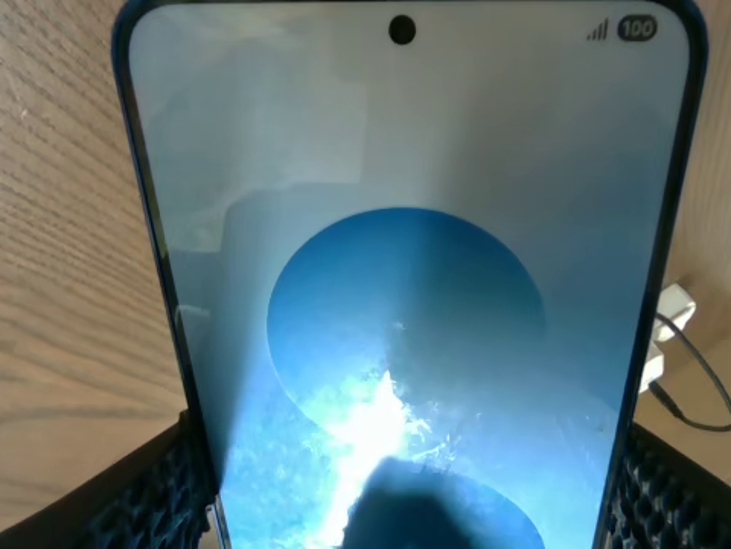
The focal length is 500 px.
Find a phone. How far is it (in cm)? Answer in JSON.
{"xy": [410, 157], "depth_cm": 6.9}
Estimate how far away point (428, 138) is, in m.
0.068
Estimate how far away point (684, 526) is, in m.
0.077
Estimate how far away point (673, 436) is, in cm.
78.3
